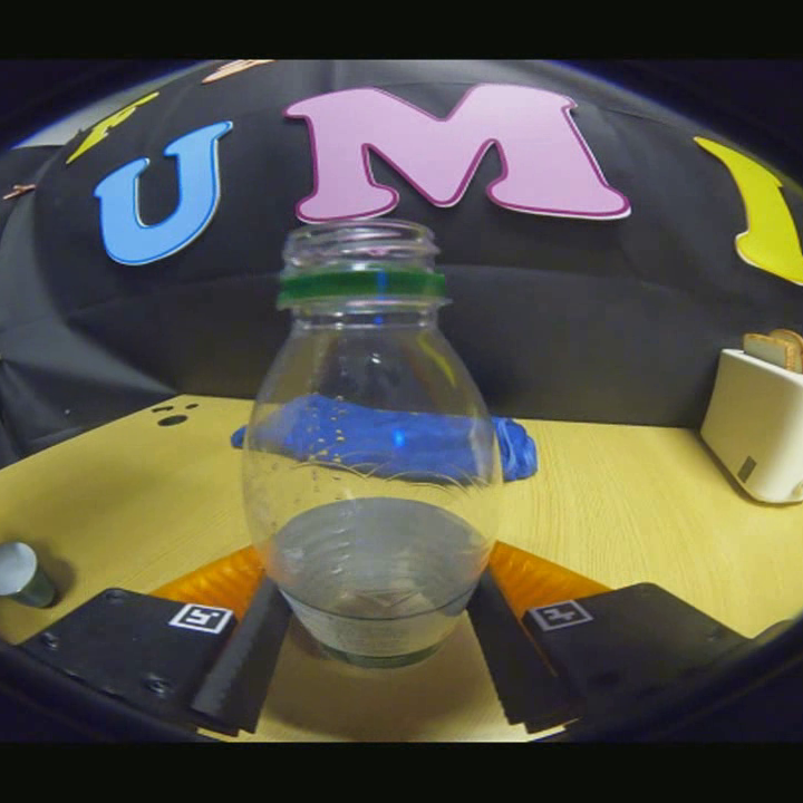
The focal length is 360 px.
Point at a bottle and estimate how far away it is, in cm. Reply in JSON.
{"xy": [370, 464], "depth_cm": 7.8}
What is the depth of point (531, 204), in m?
0.279
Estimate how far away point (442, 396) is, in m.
0.081
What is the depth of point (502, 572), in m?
0.115
